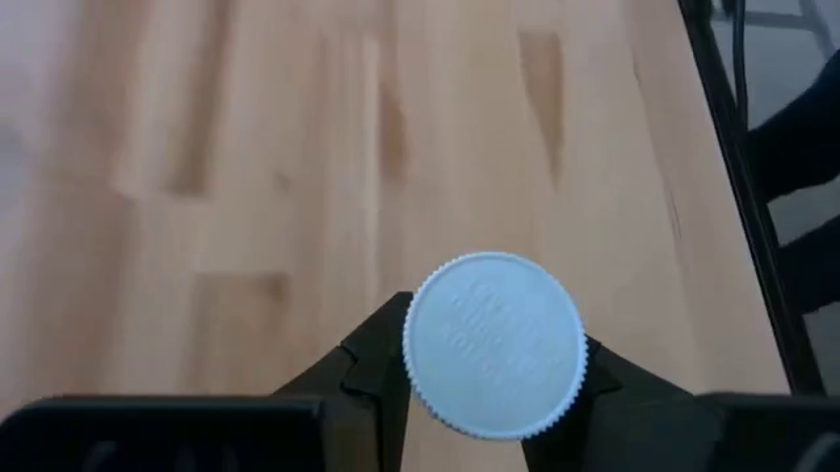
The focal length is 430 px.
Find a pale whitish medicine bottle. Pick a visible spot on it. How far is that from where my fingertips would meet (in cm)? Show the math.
Where the fingertips would meet: pixel (462, 313), depth ≈ 11.0 cm
Pale whitish medicine bottle: pixel (495, 344), depth ≈ 6.8 cm
Ahead = object depth − fingertip depth = 6.8 − 11.0 = -4.2 cm
Right of the fingertips ≈ 0.2 cm
Down from the fingertips ≈ -0.2 cm
Straight-line distance = √(ahead² + right² + down²) = √((-4.2)² + 0.2² + (-0.2)²) = 4.2 cm
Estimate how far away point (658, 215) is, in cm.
26.2
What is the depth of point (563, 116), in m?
0.274
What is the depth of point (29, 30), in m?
0.231
